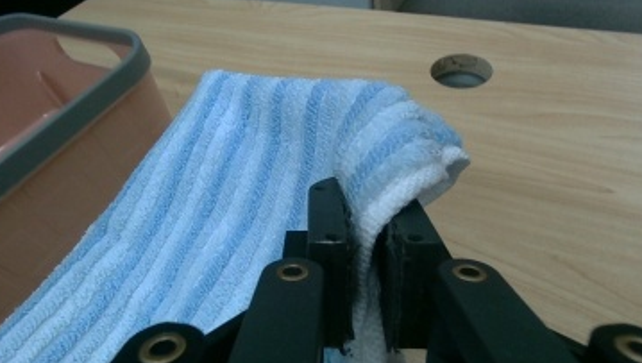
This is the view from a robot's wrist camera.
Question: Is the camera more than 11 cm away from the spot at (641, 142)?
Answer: Yes.

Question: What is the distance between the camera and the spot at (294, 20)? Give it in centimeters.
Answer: ~42.8 cm.

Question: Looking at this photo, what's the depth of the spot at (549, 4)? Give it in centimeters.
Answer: ~143.2 cm.

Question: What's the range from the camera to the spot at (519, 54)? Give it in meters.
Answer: ~0.326 m.

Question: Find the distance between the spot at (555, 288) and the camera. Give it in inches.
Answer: ~7.7 in.

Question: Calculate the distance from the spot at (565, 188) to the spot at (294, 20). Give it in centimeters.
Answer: ~31.9 cm.

